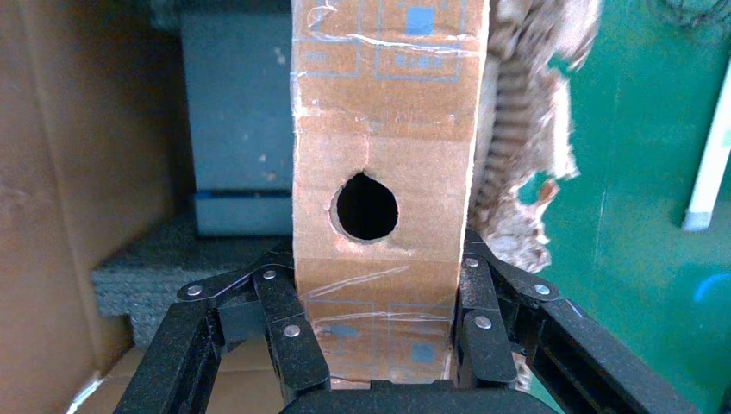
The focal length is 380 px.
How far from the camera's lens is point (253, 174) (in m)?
0.37

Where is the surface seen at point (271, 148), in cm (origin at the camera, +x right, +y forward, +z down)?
(-9.4, 36.5, -6.1)

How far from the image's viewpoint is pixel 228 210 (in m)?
0.36

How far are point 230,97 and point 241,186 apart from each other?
0.279ft

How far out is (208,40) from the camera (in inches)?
13.22

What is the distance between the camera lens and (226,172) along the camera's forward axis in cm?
36.9

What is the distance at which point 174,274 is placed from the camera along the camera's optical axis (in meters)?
0.32

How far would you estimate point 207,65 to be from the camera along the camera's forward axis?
13.45 inches

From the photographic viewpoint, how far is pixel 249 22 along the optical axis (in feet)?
1.09

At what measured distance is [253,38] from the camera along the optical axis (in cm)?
33.7

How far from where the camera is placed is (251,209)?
0.37m

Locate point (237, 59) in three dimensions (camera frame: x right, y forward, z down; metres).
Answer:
(-0.119, 0.342, -0.138)

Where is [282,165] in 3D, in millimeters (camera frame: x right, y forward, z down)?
(-84, 370, -45)
